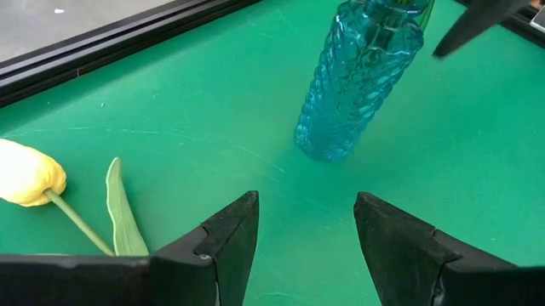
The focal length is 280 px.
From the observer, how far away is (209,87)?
0.26 meters

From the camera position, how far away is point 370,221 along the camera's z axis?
9.0cm

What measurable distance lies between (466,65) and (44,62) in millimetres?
455

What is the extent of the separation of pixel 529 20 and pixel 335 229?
0.46 meters

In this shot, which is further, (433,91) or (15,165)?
(433,91)

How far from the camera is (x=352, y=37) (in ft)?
0.49

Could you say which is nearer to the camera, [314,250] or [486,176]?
[314,250]

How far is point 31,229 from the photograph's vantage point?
6.77 inches

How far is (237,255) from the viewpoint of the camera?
77 millimetres

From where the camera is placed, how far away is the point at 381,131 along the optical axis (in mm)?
266

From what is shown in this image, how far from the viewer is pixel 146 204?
7.59 inches

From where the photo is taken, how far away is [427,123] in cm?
28.3

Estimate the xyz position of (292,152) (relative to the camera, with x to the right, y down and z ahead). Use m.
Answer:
(0.015, -0.003, 0.236)

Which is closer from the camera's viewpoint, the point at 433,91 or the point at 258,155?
the point at 258,155

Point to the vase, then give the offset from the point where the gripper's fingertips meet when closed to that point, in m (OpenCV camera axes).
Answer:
(358,77), offset (0.039, -0.065, 0.052)

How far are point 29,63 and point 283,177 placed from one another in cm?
22.9

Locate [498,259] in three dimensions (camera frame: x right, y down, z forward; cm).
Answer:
(4.9, 2.3, 6.0)

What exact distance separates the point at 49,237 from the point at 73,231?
0.042ft

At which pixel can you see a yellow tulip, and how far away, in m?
[25, 173], 0.159 m
